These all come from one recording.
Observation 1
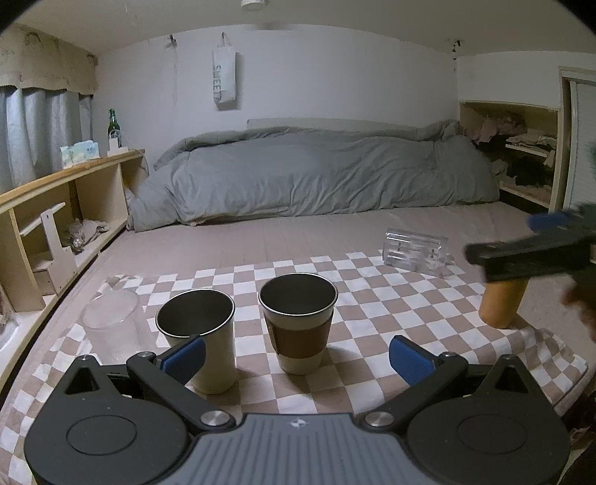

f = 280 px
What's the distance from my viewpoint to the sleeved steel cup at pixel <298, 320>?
266 millimeters
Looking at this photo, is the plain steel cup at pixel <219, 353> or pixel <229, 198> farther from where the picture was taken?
Pixel <229, 198>
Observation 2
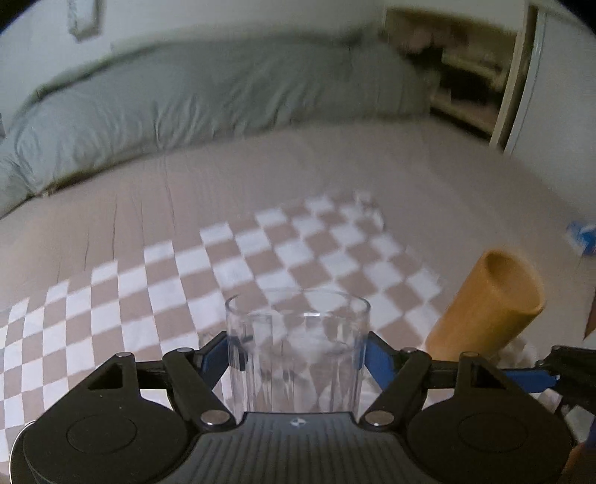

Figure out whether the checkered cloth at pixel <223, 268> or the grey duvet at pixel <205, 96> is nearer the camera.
The checkered cloth
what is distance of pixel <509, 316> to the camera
155 millimeters
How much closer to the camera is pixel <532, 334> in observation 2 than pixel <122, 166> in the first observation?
857 millimeters
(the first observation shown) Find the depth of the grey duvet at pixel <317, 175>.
1111 millimeters
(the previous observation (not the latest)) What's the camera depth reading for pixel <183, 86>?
1096 millimeters
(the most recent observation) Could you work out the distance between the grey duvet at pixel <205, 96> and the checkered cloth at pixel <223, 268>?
703 millimeters
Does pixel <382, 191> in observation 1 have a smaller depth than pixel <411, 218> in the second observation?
No
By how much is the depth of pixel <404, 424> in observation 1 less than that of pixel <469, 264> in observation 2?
390 millimeters
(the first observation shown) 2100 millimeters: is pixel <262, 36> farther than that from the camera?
No
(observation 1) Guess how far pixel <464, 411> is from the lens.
56 millimeters
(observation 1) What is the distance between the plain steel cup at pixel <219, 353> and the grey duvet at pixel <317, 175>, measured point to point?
992 millimeters
